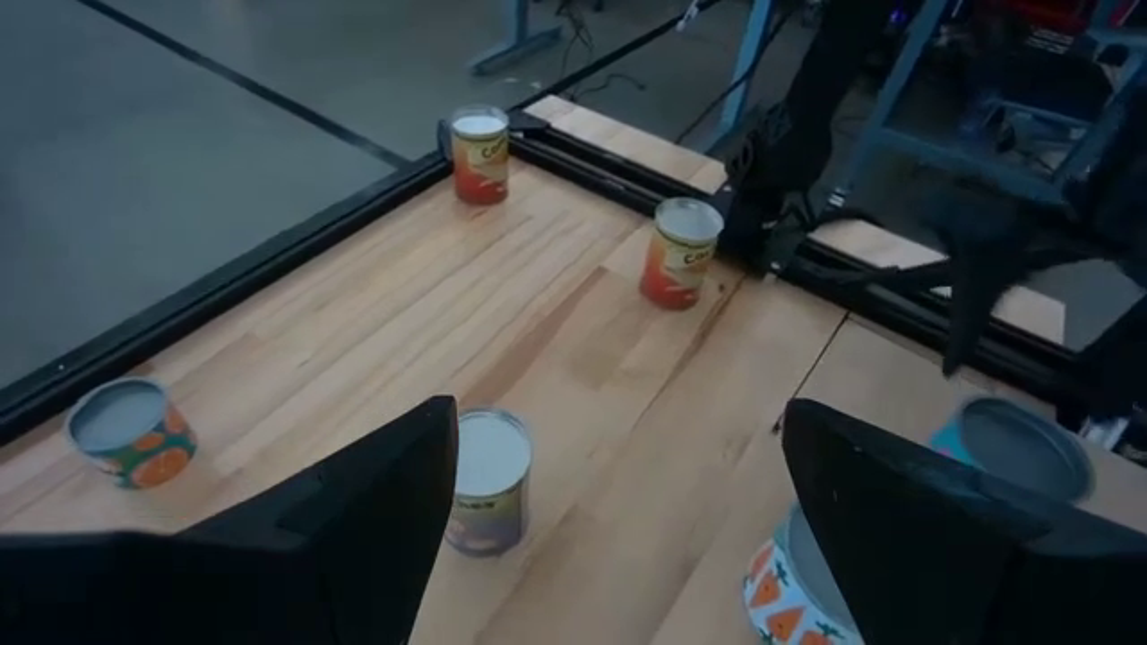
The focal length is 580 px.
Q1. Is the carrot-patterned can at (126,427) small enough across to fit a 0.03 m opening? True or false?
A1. false

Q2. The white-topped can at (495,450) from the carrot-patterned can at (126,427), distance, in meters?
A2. 0.273

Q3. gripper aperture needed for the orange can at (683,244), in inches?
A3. 2.4

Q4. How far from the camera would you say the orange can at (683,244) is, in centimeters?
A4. 57.1

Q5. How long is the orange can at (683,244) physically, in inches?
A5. 4.6

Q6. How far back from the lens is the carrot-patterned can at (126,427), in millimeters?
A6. 415

